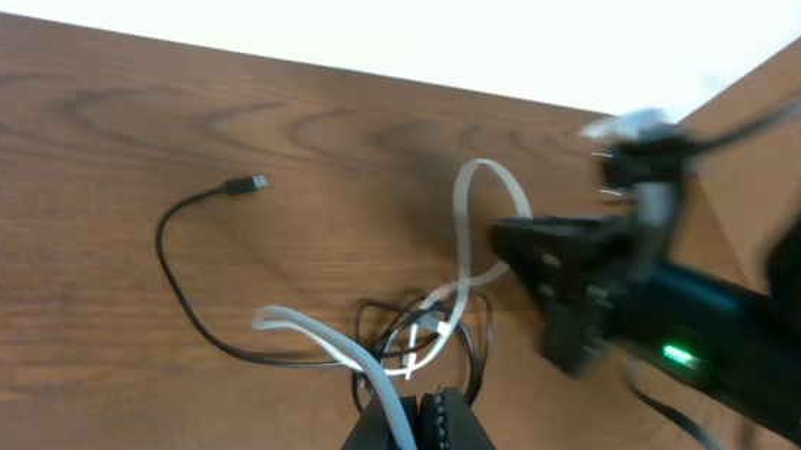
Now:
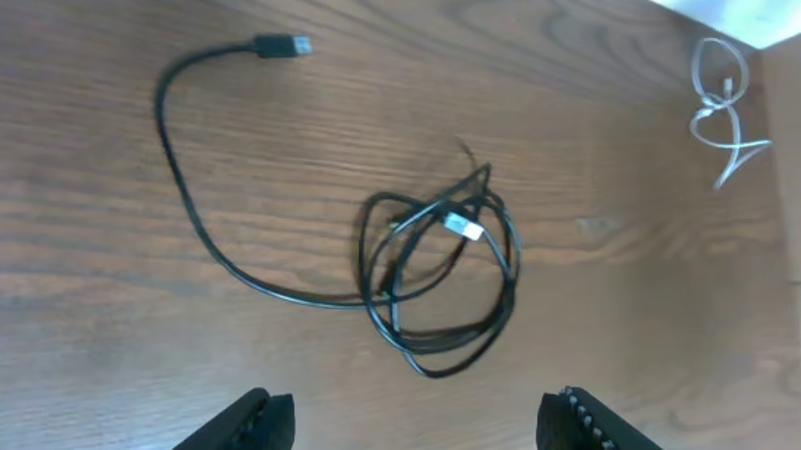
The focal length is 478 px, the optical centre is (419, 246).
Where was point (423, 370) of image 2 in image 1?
hidden
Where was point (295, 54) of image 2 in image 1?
[255, 189]
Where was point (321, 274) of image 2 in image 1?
[286, 349]
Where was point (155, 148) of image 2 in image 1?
[152, 268]
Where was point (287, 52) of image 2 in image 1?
[249, 188]
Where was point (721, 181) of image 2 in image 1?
hidden
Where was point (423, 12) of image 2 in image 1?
[356, 145]
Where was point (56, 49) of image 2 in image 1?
[84, 210]
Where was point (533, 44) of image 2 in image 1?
[454, 154]
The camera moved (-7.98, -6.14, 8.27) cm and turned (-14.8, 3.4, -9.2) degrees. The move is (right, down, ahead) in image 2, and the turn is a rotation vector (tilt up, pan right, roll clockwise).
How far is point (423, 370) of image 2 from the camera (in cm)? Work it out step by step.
Match in image 1: hidden, so can't triangulate
Depth ≈ 38.5 cm
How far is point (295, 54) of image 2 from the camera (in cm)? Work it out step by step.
Match in image 1: (255, 189)
Lens distortion: small
Without the rotation = (255, 189) rotated by (14.8, -3.4, 9.2) degrees = (232, 23)
Disparity in x = 232 - 295 = -63 px
Pixels from centre = 232 - 419 = -187 px
Depth = (focal length * move right - pixels from centre * move ahead) / disparity = (478 * (-7.98) - (-187) * 8.27) / (-63) = (-3814.44 - (-1546.49)) / (-63) = -2267.95 / (-63) = 36.0 cm
